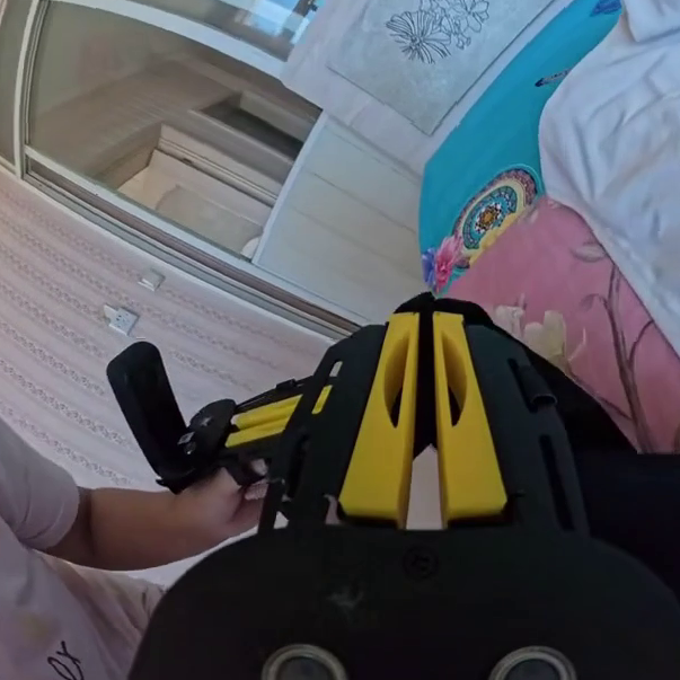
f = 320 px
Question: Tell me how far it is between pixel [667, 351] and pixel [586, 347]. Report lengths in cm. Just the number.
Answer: 6.2

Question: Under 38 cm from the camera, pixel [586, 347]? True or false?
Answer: true

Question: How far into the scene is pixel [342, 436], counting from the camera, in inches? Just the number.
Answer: 3.0

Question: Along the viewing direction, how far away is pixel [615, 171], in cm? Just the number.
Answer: 13.2

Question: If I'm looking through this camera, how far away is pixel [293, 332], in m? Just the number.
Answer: 1.483

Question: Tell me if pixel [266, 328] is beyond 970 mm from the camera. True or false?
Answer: true

